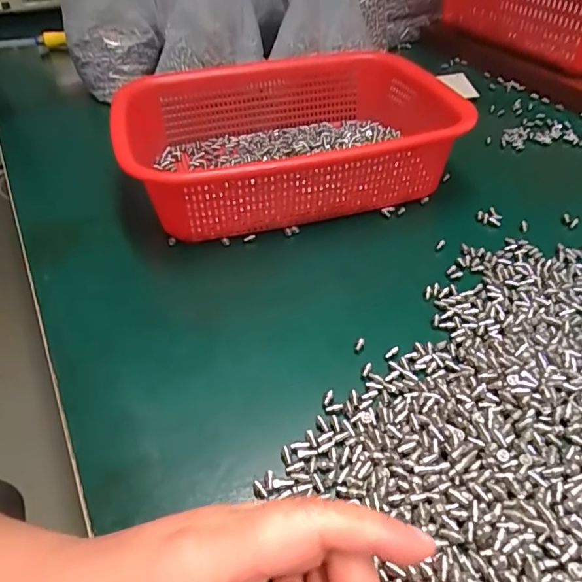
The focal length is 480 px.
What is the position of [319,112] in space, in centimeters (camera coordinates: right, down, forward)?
(3.1, -19.7, 53.0)

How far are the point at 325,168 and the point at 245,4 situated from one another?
0.926 feet

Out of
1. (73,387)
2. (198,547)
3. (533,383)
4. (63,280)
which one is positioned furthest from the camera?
(63,280)

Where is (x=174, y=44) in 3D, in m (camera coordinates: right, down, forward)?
(-0.139, -0.296, 0.577)

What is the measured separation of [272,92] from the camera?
49.8cm

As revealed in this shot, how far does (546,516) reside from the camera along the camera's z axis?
0.217 metres

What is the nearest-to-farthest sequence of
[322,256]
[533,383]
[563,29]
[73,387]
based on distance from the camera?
[533,383], [73,387], [322,256], [563,29]

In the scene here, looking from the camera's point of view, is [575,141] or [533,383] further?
[575,141]

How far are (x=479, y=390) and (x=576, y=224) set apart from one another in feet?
0.694

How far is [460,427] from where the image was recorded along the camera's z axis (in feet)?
0.830

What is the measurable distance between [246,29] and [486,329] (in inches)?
17.20

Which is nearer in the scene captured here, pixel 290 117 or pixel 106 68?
pixel 290 117

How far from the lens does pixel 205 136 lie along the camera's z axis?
51.5 cm

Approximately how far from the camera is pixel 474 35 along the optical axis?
647 mm

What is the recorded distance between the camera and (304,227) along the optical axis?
40.4cm

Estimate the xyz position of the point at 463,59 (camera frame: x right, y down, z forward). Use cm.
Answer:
(23.7, -31.8, 66.3)

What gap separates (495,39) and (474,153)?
23.9 centimetres

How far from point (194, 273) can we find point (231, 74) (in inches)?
9.14

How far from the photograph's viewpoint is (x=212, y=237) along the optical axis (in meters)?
0.388

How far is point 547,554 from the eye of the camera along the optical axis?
8.35 inches

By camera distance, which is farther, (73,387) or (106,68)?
(106,68)

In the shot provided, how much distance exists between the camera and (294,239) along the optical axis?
40.2 cm

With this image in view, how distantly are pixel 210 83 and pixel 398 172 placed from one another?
0.728 feet
